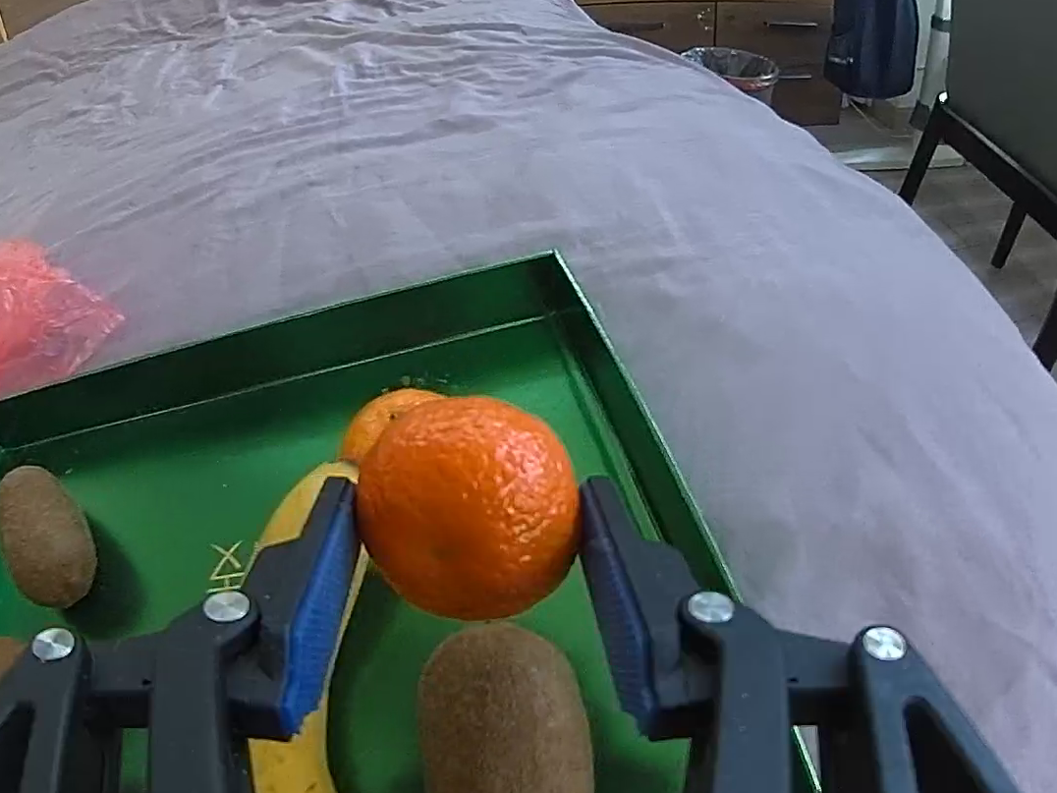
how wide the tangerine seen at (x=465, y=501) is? 4.1 centimeters
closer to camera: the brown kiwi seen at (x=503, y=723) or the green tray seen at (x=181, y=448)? The brown kiwi
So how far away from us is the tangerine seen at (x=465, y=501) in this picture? 10.1 centimeters
